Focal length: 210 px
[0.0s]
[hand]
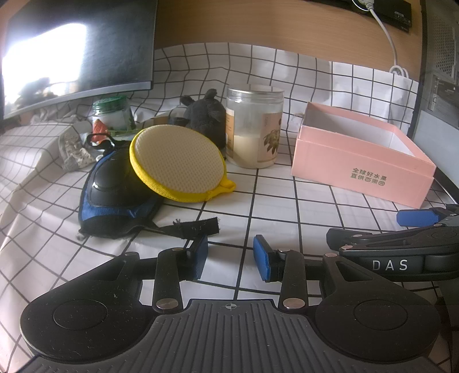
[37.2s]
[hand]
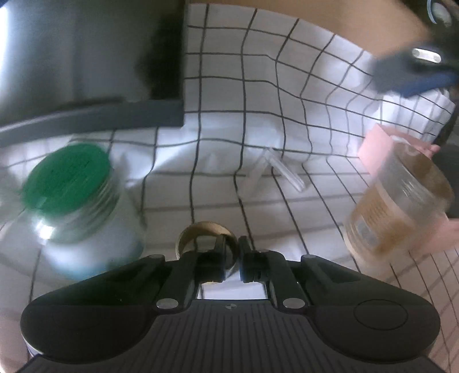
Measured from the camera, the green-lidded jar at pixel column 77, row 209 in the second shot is 87 mm away.
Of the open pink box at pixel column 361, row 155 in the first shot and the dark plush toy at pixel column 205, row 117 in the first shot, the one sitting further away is the dark plush toy.
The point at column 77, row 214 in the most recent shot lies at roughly 88 mm from the camera.
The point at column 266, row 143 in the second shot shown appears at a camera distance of 221 mm.
